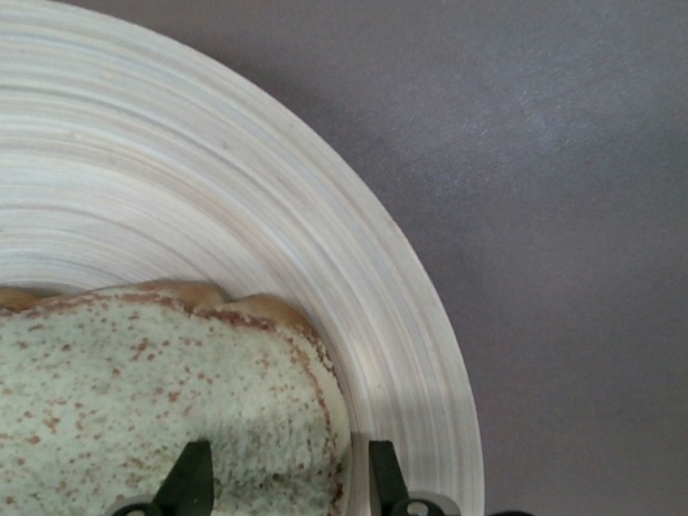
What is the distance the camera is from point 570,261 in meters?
0.189

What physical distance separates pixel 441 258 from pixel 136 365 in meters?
0.110

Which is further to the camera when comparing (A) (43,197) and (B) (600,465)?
(B) (600,465)

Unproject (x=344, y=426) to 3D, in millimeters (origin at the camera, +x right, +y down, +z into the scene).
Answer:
(0, 52, 154)

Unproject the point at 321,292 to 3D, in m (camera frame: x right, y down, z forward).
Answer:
(-0.007, 0.011, 0.153)

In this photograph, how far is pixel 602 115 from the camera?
0.608 feet

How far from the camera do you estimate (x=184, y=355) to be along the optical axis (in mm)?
147

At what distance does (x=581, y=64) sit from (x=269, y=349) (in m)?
0.147

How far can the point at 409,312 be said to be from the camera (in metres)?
0.149

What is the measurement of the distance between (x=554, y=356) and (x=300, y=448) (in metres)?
0.103

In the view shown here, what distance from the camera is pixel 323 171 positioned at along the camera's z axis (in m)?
0.143

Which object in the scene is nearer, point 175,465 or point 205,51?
point 175,465

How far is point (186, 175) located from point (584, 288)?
146 millimetres

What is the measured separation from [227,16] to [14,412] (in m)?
0.148

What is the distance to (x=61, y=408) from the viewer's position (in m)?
0.151

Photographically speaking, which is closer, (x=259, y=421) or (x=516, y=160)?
(x=259, y=421)

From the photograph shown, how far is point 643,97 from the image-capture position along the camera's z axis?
186 mm

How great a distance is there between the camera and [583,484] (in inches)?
7.67

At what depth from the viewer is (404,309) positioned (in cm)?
14.9

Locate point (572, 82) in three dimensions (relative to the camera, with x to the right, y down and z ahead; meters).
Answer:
(0.081, -0.062, 0.184)

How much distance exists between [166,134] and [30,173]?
0.156 ft
